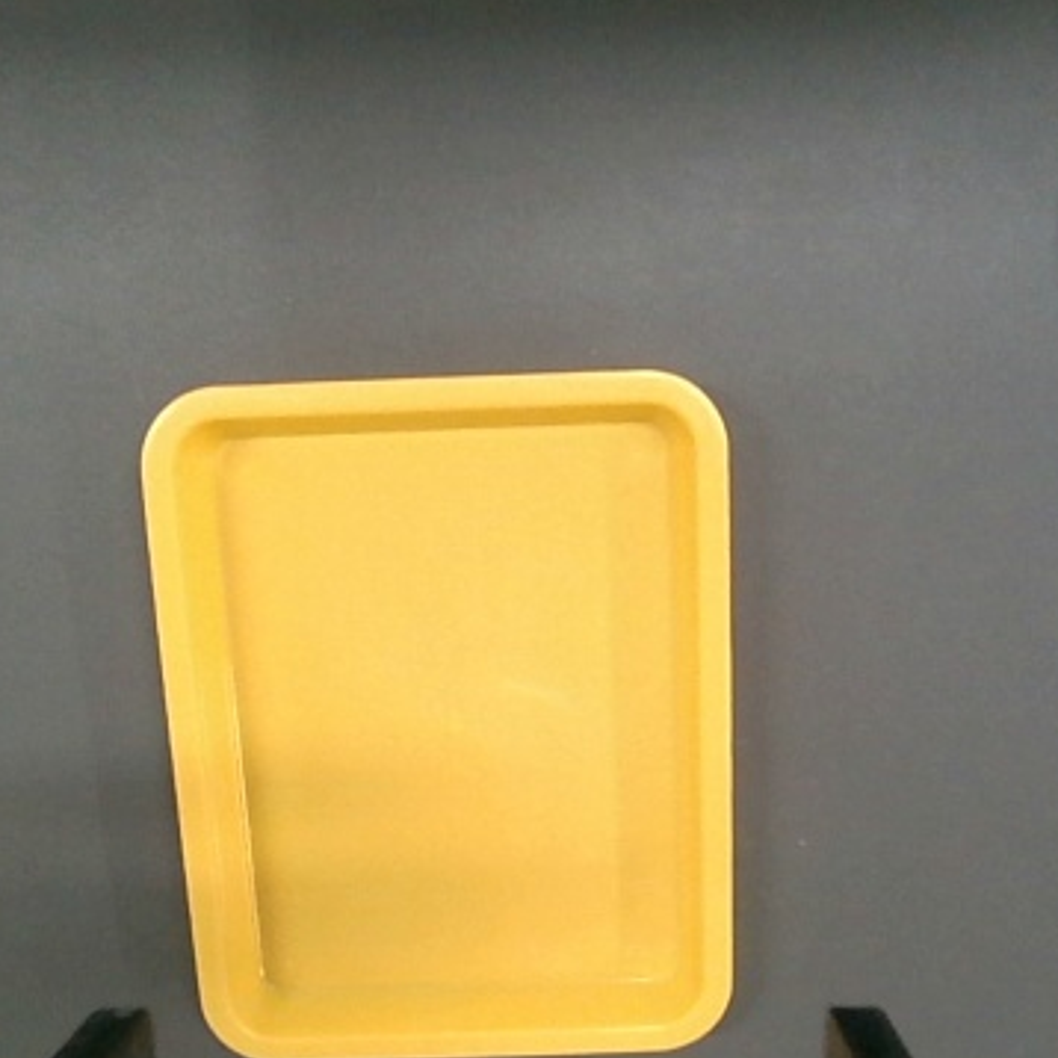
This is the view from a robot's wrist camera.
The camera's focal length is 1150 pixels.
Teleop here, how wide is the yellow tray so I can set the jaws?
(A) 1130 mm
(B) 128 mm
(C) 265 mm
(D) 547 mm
(C)
